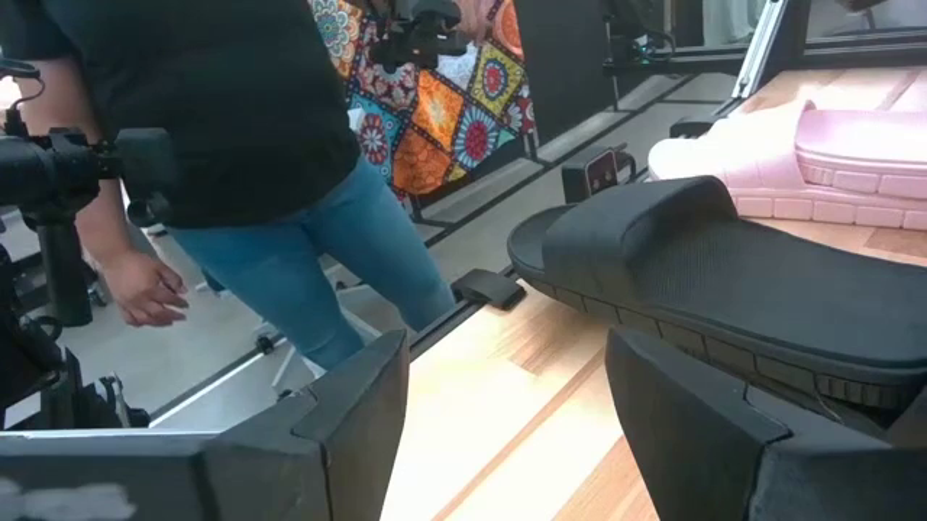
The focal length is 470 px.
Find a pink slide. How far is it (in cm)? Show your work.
Pixel: (808, 164)
Edge pixels: (786, 218), (794, 104)
Size in pixels = sqrt((794 - 786)^2 + (218 - 104)^2) = 114 px
Actual size: about 9.0 cm
Depth = focal length * actual size / size in pixels = 470 * 9.0 / 114 = 37.1 cm
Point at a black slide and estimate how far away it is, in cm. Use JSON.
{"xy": [800, 313], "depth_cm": 20.7}
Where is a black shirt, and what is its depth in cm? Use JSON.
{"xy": [210, 70], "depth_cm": 61.9}
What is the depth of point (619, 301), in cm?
25.6
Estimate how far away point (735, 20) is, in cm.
333.2
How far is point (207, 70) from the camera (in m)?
0.62
